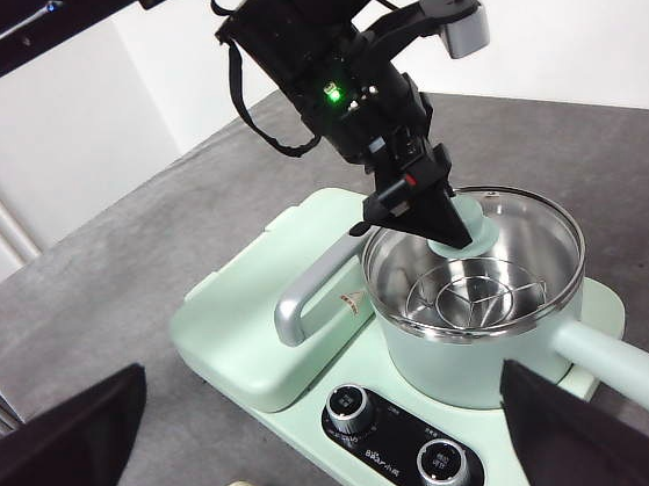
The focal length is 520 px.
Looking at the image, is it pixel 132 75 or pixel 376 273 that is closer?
pixel 376 273

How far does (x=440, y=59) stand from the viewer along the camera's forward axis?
0.87 metres

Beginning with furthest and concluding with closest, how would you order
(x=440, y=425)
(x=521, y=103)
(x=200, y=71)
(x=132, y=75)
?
(x=132, y=75)
(x=200, y=71)
(x=521, y=103)
(x=440, y=425)

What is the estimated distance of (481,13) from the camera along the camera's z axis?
298 mm

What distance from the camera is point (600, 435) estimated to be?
0.282ft

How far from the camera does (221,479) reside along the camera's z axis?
46.1 centimetres

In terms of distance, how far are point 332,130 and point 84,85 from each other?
1285 mm

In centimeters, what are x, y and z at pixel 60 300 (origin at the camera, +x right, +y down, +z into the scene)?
(-37.3, 8.2, 74.1)

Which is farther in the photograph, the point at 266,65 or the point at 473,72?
the point at 473,72

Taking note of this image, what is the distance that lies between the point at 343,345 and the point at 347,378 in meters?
0.03

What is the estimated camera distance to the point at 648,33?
0.65m

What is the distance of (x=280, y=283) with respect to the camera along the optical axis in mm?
503

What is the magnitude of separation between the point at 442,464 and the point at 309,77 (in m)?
0.26

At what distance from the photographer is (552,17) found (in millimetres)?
718

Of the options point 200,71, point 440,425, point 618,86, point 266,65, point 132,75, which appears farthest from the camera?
point 132,75

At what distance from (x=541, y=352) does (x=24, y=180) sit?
1.36 meters

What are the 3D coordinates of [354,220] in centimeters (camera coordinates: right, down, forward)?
(3.2, -2.3, 54.6)

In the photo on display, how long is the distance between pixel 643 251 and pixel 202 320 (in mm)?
440

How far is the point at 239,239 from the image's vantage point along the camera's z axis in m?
0.74

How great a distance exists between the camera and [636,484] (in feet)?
0.25

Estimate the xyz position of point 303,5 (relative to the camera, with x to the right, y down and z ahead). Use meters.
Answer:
(-0.011, -0.129, 0.288)

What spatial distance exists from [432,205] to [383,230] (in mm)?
82
